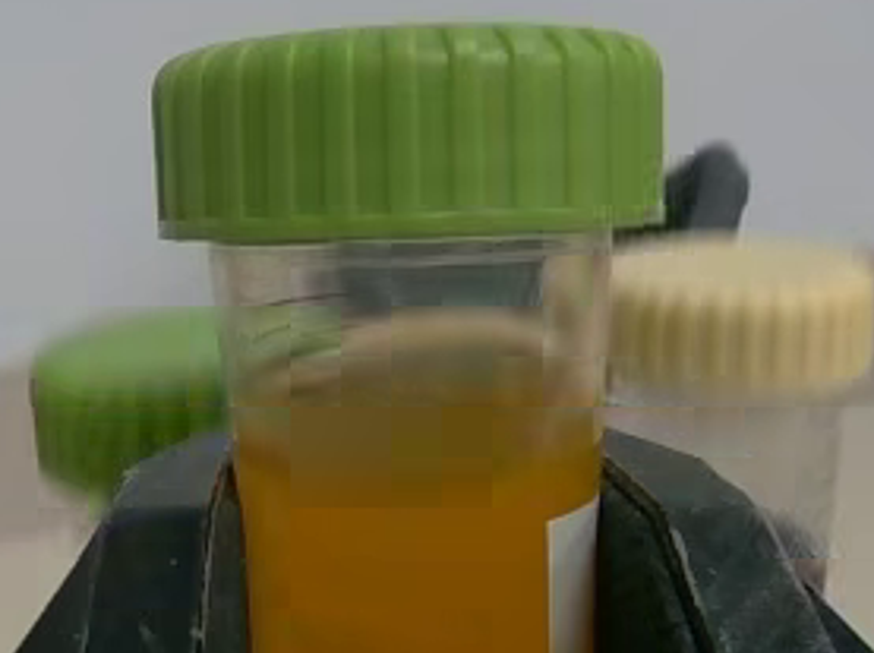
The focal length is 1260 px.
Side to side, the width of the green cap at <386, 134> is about 1.2 cm.
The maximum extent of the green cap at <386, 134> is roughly 3.2 cm.
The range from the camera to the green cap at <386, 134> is 7.2 cm.
